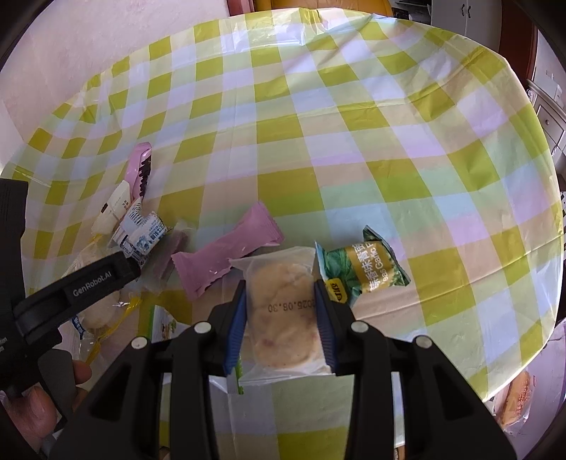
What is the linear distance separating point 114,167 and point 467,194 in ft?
1.666

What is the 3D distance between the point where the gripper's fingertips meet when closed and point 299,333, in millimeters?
31

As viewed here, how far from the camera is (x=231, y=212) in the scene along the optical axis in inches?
7.63

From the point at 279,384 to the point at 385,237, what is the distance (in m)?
0.136

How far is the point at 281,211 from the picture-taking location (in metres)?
0.188

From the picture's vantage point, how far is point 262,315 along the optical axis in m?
0.107

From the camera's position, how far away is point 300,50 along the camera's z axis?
0.313 metres

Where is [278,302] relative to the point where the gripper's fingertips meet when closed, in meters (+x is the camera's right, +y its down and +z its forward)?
(-0.003, -0.001, -0.020)

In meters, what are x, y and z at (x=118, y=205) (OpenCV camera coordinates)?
(-0.163, -0.028, 0.172)

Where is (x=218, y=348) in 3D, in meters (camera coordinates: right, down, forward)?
(-0.023, 0.042, 0.070)

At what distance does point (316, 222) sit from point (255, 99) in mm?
247

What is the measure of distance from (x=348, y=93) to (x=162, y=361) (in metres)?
0.353

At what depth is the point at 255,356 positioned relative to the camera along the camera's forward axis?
9.8cm

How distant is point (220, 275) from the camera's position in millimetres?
152

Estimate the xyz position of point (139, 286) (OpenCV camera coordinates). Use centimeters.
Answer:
(-13.0, 4.8, 16.4)

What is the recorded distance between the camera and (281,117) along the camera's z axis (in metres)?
0.267

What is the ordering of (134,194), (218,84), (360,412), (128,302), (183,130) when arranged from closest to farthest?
(360,412), (128,302), (134,194), (183,130), (218,84)

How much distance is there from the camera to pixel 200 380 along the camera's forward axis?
2.04 inches

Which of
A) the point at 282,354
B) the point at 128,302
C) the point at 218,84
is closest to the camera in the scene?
the point at 282,354

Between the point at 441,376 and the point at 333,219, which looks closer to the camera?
the point at 441,376

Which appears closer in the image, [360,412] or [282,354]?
[360,412]

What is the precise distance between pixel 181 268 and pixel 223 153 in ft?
0.509

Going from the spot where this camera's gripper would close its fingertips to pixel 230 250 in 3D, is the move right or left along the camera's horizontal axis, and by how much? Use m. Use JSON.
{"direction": "left", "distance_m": 0.037}

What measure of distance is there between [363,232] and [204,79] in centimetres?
40.1

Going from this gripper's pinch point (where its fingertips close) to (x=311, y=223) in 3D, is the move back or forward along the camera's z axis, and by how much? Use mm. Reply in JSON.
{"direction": "forward", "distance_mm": 49}

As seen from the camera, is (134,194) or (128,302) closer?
(128,302)

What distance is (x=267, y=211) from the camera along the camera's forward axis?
0.550 feet
